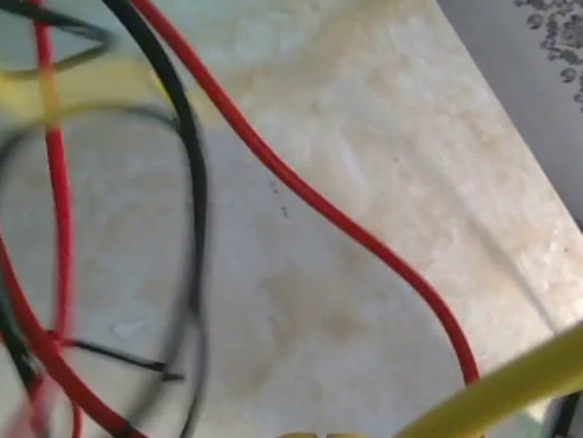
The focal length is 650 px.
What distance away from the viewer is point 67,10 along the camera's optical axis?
0.974ft

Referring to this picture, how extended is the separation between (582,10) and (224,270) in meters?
0.46

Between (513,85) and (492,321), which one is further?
(513,85)

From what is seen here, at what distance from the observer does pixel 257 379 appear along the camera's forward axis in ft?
0.93

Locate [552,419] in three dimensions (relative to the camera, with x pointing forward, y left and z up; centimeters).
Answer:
(42.7, -17.8, -13.6)

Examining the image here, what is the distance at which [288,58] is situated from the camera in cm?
39.3

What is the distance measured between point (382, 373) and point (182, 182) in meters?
0.14

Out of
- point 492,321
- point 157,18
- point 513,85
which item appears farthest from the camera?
point 513,85

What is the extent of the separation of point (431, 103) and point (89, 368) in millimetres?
345

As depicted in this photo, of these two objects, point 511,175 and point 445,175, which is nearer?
point 445,175

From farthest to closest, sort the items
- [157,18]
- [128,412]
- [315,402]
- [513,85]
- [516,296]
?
1. [513,85]
2. [516,296]
3. [157,18]
4. [315,402]
5. [128,412]

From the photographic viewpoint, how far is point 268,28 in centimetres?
39.2

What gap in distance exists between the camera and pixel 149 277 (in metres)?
0.27

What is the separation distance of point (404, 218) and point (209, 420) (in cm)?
19.8

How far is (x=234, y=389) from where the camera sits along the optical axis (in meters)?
0.27

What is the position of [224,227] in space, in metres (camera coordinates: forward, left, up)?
(0.306, 0.031, -0.004)

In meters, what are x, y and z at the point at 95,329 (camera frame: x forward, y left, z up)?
(0.244, 0.074, -0.042)

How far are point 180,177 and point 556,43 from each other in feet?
1.47

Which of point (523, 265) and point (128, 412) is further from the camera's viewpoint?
point (523, 265)

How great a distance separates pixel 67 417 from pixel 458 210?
0.31 metres

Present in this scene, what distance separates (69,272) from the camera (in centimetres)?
24.6

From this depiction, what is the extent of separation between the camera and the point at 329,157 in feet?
1.25

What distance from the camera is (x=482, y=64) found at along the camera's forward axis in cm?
64.3
